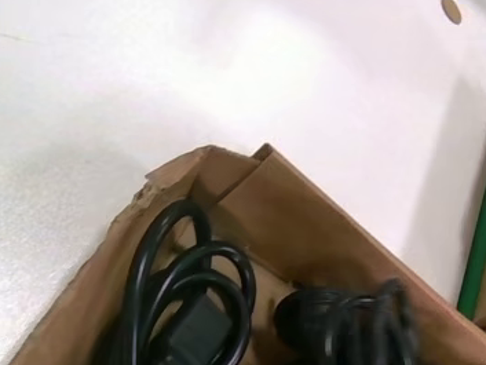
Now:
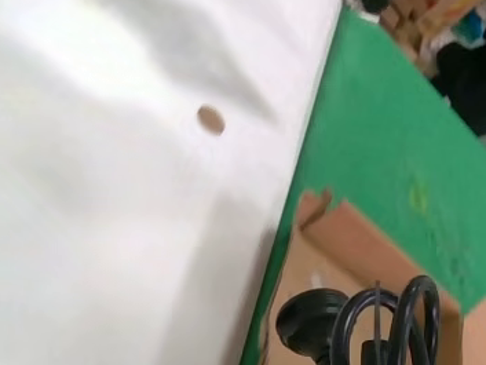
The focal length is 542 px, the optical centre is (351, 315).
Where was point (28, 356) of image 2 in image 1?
[333, 175]
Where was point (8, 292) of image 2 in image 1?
[319, 120]
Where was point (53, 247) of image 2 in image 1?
[346, 91]
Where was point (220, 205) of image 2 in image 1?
[460, 88]
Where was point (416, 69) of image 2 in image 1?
out of view
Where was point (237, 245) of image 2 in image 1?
[473, 126]
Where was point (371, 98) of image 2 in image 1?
out of view
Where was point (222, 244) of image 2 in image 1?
[462, 121]
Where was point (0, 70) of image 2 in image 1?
out of view
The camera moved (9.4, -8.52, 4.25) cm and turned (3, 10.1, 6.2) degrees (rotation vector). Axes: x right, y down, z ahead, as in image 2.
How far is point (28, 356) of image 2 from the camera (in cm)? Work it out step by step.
Same point in image 1: (333, 175)
Lens distortion: small
Corrected for the turn = (333, 175) rotated by (-3, -10.1, -6.2) degrees = (223, 210)
Parallax in x = 223 − 28 = 195 px
Pixels from centre = 223 − 351 = -128 px
Depth = (focal length × move right − pixels from centre × move ahead) ÷ parallax = (542 × 9.4 − (-128) × 4.25) ÷ 195 = (5094.8 − (-544)) ÷ 195 = 5638.8 ÷ 195 = 28.9 cm
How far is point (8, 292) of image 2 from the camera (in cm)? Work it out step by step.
Same point in image 1: (319, 120)
Lens distortion: small
Corrected for the turn = (319, 120) rotated by (-3, -10.1, -6.2) degrees = (203, 156)
Parallax in x = 203 − 8 = 195 px
Pixels from centre = 203 − 351 = -148 px
Depth = (focal length × move right − pixels from centre × move ahead) ÷ parallax = (542 × 9.4 − (-148) × 4.25) ÷ 195 = (5094.8 − (-629)) ÷ 195 = 5723.8 ÷ 195 = 29.4 cm
